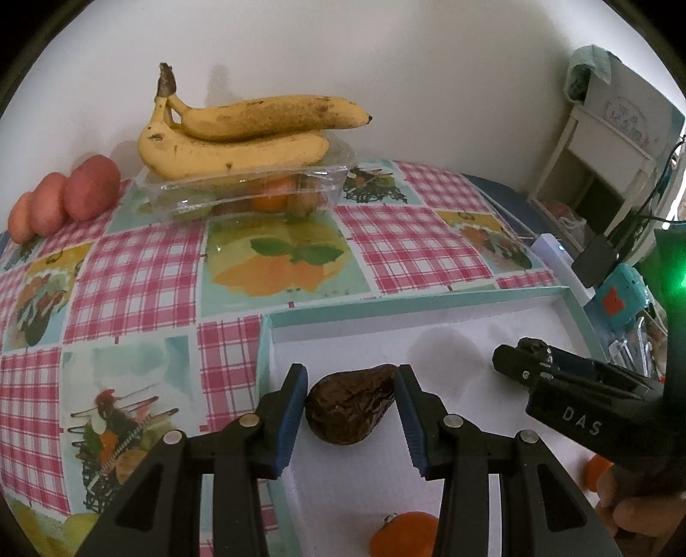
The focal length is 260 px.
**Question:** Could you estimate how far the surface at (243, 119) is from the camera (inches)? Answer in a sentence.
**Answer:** The distance between the lens and the surface at (243, 119) is 6.7 inches.

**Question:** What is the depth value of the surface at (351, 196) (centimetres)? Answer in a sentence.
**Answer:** The distance between the lens and the surface at (351, 196) is 26.9 centimetres.

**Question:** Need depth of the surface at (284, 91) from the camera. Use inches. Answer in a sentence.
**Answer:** In camera coordinates, the surface at (284, 91) has a depth of 9.4 inches.

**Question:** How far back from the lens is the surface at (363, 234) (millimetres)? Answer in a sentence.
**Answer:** Looking through the camera, the surface at (363, 234) is about 222 millimetres away.

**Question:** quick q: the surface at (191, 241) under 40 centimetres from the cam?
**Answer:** yep

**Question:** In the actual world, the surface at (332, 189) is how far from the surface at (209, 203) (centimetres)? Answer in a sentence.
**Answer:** The actual distance between the surface at (332, 189) and the surface at (209, 203) is close to 9.9 centimetres.

